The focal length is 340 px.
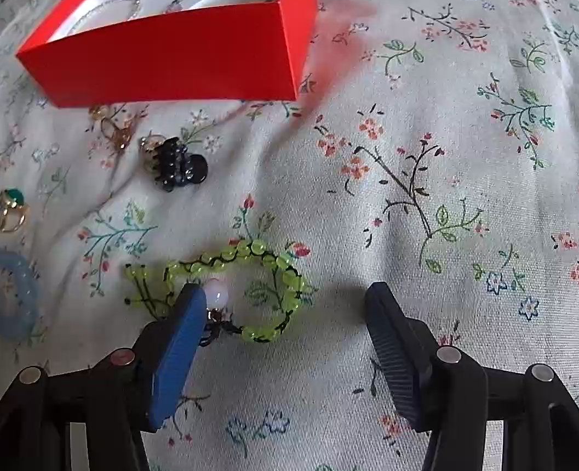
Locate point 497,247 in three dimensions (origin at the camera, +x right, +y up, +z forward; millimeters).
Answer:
(82, -6, 116)

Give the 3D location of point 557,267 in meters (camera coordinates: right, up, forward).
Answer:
(0.110, -0.016, 0.106)

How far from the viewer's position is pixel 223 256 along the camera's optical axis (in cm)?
13.9

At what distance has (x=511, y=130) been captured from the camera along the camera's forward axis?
0.130 metres

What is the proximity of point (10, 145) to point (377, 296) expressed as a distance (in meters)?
0.267

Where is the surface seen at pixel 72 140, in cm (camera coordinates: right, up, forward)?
(-14.2, 5.9, 18.0)

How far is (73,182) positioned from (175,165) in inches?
3.11

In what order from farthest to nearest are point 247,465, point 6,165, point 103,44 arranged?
point 6,165 → point 103,44 → point 247,465

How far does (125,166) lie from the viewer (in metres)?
0.162

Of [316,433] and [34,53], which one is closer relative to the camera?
[316,433]

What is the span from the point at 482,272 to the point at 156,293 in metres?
0.133

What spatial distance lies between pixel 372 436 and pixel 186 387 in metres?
0.071

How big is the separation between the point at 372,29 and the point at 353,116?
0.070m

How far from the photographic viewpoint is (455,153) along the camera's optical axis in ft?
0.430

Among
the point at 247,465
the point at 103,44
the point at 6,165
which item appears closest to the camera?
the point at 247,465

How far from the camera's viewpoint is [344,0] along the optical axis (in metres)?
0.178

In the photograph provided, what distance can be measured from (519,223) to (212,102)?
160 millimetres

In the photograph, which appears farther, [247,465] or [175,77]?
[175,77]

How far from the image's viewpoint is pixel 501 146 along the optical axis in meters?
0.128

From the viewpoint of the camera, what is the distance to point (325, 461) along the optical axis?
0.099 m

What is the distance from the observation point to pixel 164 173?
0.480 ft

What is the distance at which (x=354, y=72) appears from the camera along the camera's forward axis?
15.1 cm

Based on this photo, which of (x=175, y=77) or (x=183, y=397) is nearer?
(x=183, y=397)
